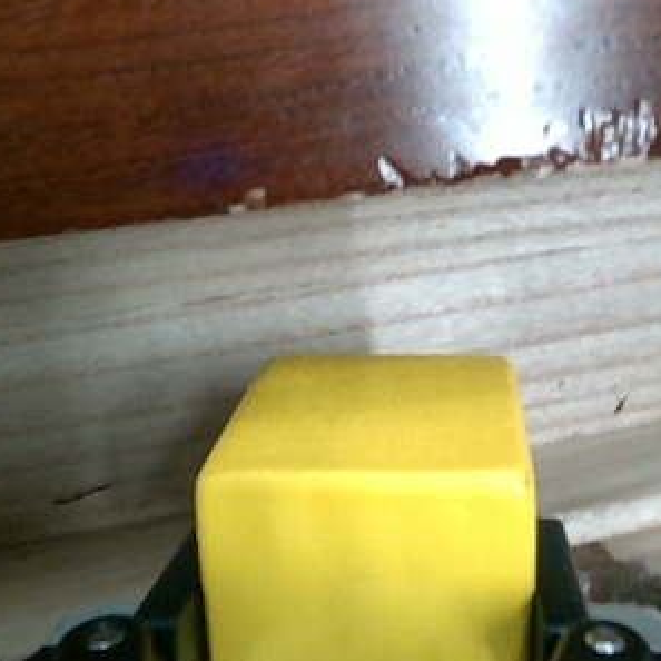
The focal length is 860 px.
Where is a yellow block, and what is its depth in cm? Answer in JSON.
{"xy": [363, 488], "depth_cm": 12.7}
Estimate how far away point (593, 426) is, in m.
0.249
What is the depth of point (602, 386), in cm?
24.8
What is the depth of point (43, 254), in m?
0.210
